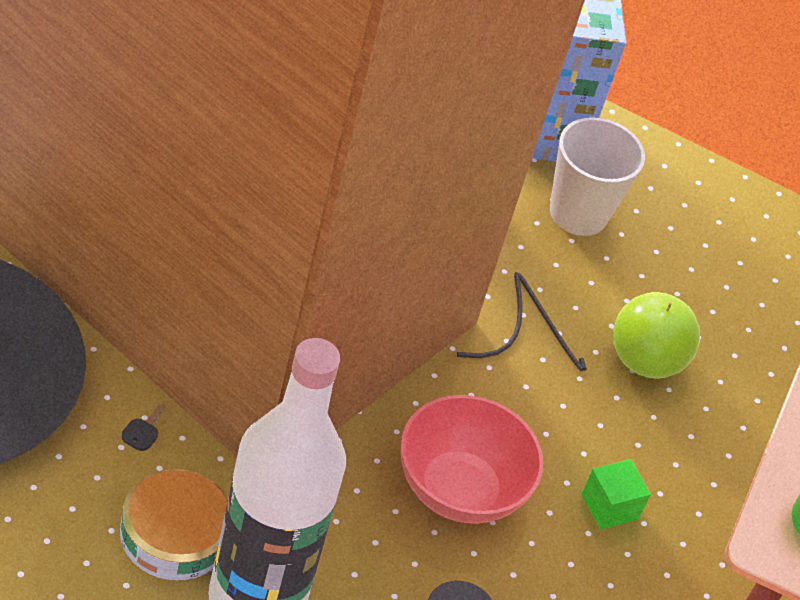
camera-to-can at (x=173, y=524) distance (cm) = 161
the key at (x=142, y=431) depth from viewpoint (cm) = 170
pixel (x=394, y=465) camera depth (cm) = 173
